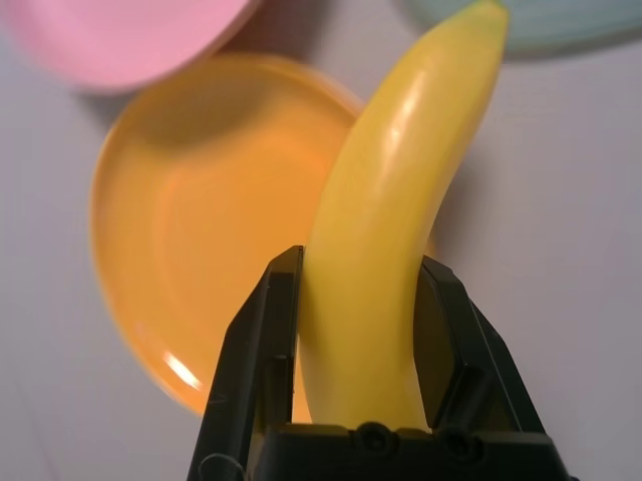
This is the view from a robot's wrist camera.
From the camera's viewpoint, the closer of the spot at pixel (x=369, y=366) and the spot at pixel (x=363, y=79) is the spot at pixel (x=369, y=366).
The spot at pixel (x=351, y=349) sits 10 cm from the camera.
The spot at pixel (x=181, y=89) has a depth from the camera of 20 cm.
